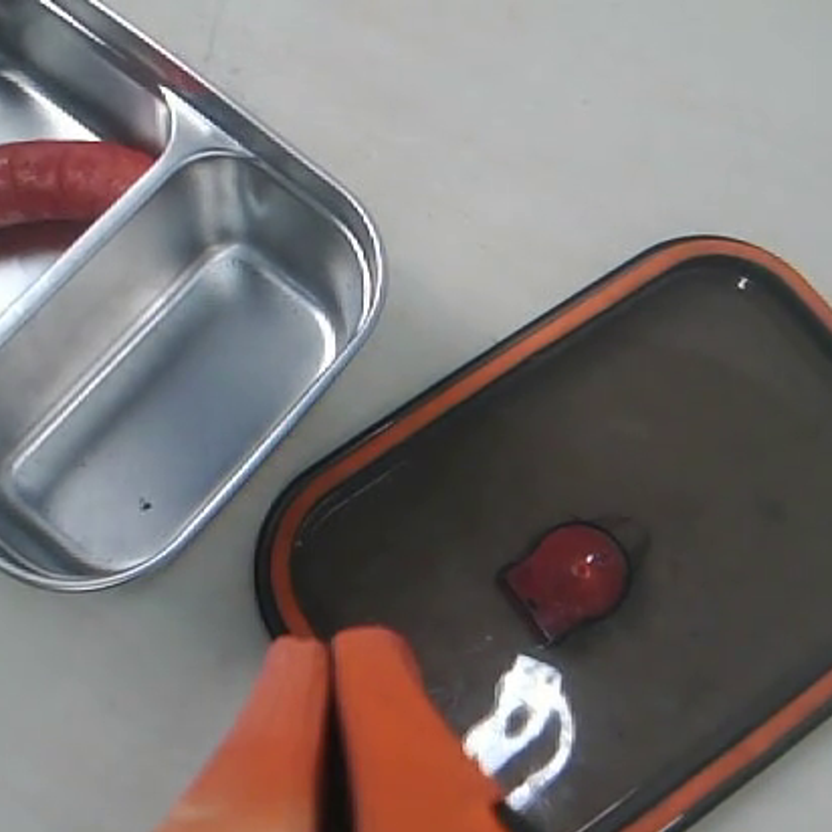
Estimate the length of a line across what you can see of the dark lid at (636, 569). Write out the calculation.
Physical size ≈ 16.2 cm
Edge pixels: (471, 361), (782, 754)
Size in the image = √((782 − 471)² + (754 − 361)²) = 501 px
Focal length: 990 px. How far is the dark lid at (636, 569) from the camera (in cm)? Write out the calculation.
Distance = focal length × physical size / size in the image = 990 × 16.2 / 501 = 32.0 cm
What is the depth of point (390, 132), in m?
0.390
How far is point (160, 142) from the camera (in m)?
0.358
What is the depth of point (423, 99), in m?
0.394
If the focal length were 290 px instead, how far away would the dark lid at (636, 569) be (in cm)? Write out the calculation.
Distance = focal length × physical size / size in the image = 290 × 16.2 / 501 = 9.4 cm
